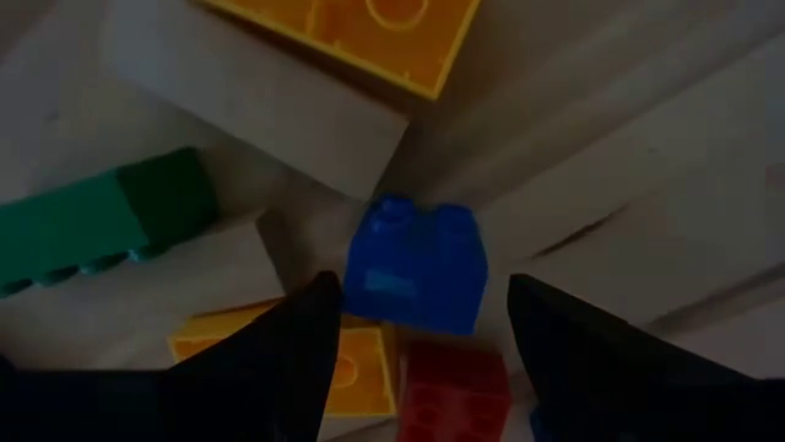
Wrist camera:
### Dragging the mouse pointer from the green brick at pixel (99, 227) to the small blue brick at pixel (415, 263) in this image, which way would it move, right or left?
right

### If the camera swivels sideways, in which direction, right or left, is the green brick at pixel (99, 227) lost before it is ever centred?
right

### Which side edge, left or right, could the wooden block at pixel (245, 111) reach with the shorter sideways trip?
left

### If the picture were flipped upside down, would the yellow brick at pixel (356, 30) be below the wooden block at pixel (245, 111)?
yes

### Is pulling the small blue brick at pixel (415, 263) to the left in the photo a way to move it away from the wooden block at pixel (245, 111)?
no

